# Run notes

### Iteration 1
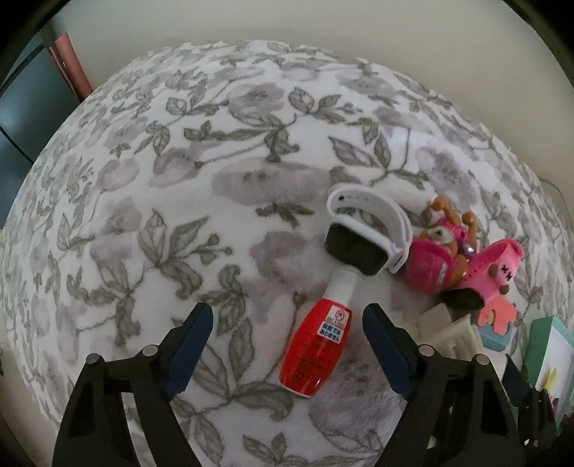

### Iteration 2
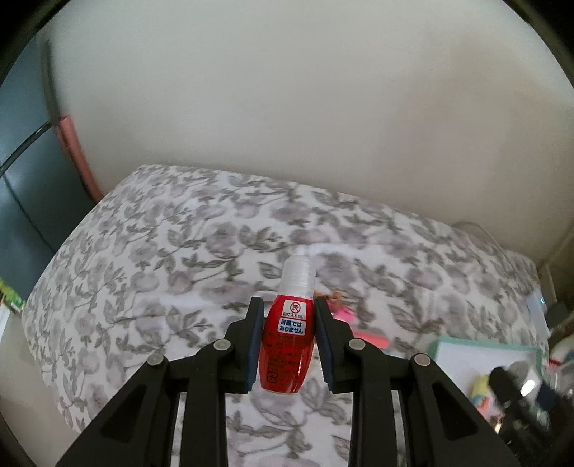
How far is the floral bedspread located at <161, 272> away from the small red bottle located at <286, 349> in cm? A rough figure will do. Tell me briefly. About 33 centimetres.
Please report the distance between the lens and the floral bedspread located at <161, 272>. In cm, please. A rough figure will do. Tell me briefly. Close to 34 centimetres.
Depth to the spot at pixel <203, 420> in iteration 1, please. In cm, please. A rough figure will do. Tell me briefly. It's 10 centimetres away.
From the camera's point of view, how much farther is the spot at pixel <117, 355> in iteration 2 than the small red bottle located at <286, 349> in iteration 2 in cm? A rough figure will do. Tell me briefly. Around 14 centimetres, I think.
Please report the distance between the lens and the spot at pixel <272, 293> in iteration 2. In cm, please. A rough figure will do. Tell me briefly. Maybe 30 centimetres.
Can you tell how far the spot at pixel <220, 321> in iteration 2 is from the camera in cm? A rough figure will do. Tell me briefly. 29 centimetres.
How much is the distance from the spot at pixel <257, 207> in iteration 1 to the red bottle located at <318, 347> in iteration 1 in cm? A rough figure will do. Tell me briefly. My estimate is 10 centimetres.
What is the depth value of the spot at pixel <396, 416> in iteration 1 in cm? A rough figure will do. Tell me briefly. Close to 10 centimetres.
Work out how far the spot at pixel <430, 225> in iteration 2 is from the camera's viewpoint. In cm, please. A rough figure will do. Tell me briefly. About 38 centimetres from the camera.
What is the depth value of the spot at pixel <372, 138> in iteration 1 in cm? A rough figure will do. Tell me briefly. Estimated at 17 centimetres.
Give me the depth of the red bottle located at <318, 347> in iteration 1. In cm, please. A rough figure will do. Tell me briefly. Estimated at 10 centimetres.
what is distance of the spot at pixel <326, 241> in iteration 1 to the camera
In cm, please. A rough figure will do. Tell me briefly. The spot at pixel <326, 241> in iteration 1 sits about 13 centimetres away.
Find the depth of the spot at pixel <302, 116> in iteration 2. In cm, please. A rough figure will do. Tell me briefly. Looks like 39 centimetres.
